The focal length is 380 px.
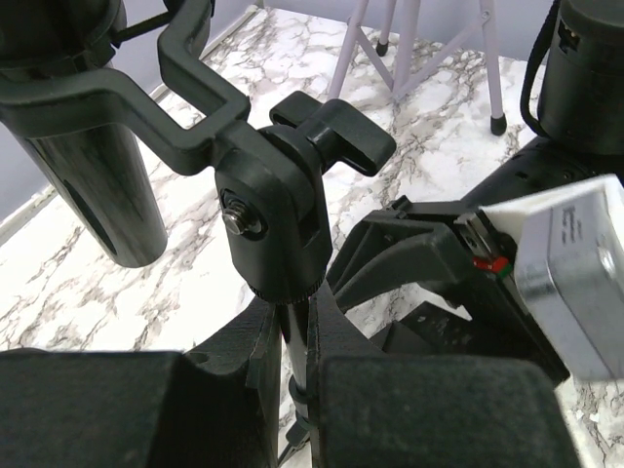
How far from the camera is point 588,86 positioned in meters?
0.147

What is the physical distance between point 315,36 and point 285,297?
673 mm

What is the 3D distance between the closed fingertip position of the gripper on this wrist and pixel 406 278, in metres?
0.053

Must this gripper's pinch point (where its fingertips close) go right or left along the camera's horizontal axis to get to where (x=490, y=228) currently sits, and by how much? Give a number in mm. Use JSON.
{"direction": "right", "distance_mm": 78}

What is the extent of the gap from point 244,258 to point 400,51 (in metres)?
0.467

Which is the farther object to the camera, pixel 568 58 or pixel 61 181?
pixel 568 58

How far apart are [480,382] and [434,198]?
0.443m

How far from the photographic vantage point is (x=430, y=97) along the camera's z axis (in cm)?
55.3

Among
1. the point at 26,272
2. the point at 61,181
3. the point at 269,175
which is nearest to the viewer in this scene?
the point at 269,175

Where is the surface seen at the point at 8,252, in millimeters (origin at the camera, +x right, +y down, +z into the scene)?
(-364, 16, 447)

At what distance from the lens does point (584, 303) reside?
0.097m

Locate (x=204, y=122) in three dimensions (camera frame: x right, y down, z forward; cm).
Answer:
(-2.1, -2.2, 7.3)

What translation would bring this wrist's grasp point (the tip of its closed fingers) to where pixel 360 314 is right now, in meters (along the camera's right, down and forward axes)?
(0.051, 0.056, 0.230)

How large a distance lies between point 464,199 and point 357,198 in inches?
10.35

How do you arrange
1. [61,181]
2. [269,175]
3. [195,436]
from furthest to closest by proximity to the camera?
[61,181] > [269,175] > [195,436]

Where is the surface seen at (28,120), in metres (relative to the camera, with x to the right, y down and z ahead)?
(-0.052, -0.022, 0.069)

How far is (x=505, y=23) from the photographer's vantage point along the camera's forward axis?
1.882ft

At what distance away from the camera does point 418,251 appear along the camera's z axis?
6.00 inches

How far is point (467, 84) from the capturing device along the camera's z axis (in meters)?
0.565

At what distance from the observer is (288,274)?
0.088 m

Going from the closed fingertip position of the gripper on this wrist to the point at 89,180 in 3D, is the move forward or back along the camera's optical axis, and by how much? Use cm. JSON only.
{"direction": "back", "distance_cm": 3.4}

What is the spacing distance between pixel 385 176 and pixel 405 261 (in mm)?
326

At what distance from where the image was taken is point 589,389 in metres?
0.328

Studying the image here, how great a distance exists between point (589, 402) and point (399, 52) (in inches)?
16.56

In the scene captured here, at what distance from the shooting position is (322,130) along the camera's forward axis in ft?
0.255

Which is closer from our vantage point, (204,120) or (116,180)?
(204,120)
